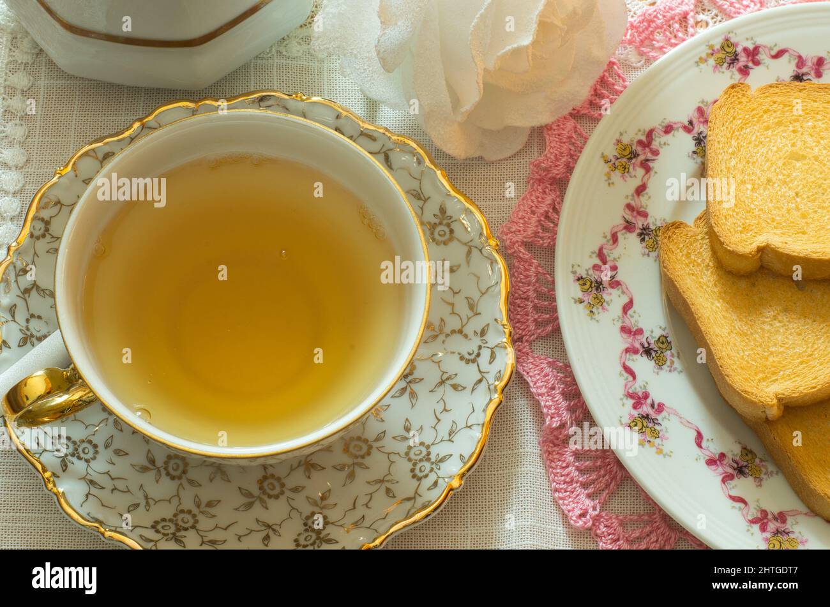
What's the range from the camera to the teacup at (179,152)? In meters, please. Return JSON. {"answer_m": 0.306}
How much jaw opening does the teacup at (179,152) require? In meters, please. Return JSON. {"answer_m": 0.088}
